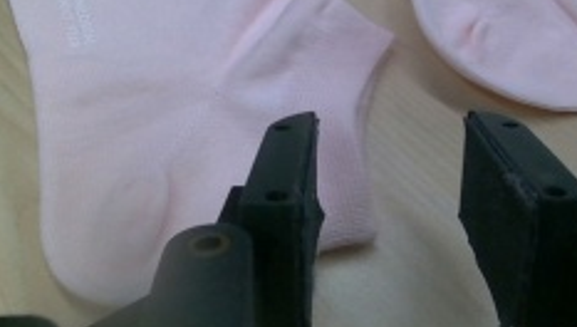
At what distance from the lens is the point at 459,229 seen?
124 mm

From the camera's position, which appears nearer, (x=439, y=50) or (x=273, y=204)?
(x=273, y=204)

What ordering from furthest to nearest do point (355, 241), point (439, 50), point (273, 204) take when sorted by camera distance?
point (439, 50)
point (355, 241)
point (273, 204)

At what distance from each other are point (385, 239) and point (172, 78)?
0.240 ft

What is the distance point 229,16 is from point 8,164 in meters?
0.070

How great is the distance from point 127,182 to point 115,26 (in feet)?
0.176

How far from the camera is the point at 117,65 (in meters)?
0.155

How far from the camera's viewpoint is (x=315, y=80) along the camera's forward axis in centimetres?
14.8

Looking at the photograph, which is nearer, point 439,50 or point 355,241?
point 355,241

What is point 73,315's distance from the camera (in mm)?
121

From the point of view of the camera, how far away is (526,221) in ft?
0.228

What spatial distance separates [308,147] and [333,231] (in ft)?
0.140

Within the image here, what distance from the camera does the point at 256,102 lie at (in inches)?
5.50

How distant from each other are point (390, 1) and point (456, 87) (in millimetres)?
39

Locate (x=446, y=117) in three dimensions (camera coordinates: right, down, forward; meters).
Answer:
(0.042, -0.012, 0.140)

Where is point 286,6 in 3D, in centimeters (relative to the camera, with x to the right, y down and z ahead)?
(0.0, -4.8, 16.2)

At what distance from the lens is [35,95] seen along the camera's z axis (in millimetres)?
153

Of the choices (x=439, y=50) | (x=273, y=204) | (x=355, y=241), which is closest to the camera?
(x=273, y=204)

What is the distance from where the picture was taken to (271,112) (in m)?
0.137

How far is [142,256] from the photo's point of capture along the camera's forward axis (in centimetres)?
12.6

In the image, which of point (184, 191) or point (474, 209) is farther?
point (184, 191)

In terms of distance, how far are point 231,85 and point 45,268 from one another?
6.2 cm

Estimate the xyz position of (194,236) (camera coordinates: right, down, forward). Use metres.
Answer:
(-0.012, 0.009, 0.071)
